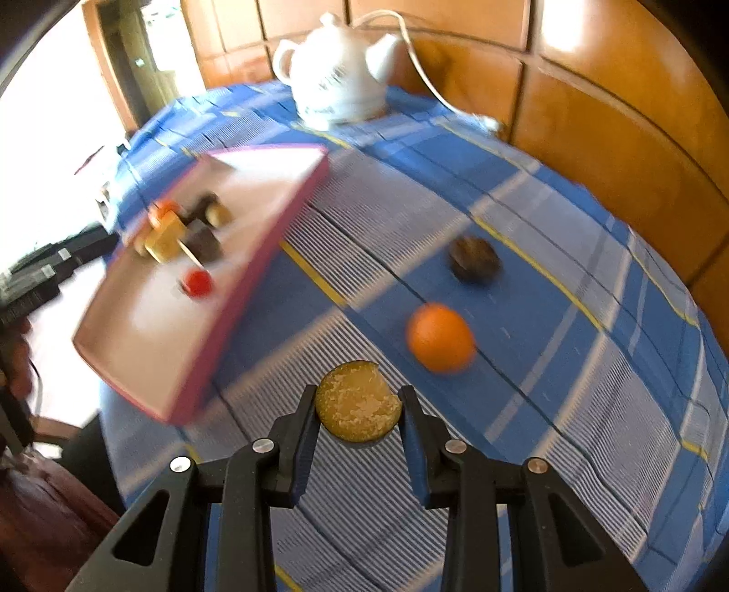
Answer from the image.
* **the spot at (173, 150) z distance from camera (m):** 0.434
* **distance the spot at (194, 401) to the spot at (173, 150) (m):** 0.585
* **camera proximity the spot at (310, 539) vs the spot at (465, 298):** spot at (310, 539)
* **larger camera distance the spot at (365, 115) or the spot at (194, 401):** spot at (365, 115)
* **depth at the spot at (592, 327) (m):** 0.185
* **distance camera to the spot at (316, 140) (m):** 0.338
